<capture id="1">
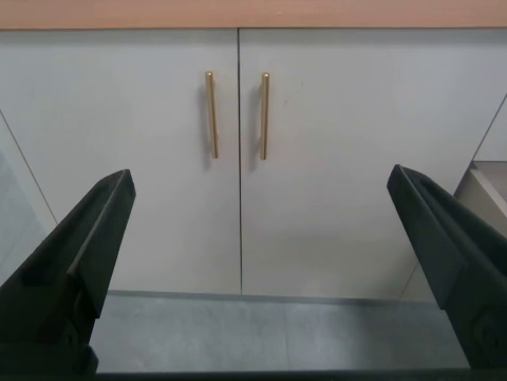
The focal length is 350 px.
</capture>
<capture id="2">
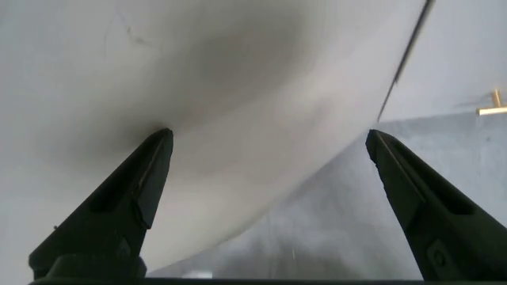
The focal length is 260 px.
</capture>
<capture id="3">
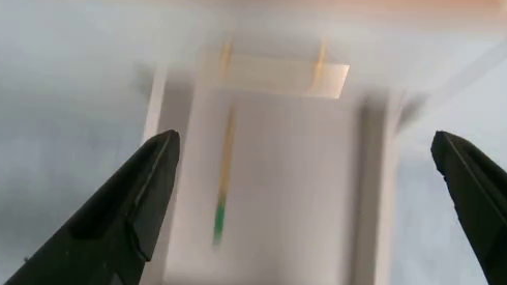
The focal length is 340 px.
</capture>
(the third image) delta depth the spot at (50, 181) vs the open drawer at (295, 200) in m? About 0.425 meters further away.
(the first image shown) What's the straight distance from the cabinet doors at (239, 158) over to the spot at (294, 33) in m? Around 0.227 meters.
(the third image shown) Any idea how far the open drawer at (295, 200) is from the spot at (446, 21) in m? I get 0.427 meters.
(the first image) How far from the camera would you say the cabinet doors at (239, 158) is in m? Roughly 0.613 meters.
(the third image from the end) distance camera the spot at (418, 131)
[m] The spot at (418, 131) sits about 0.570 meters away.
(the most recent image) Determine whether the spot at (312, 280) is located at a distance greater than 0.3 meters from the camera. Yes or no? yes
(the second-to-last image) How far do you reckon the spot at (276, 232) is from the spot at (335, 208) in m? ~0.170 meters
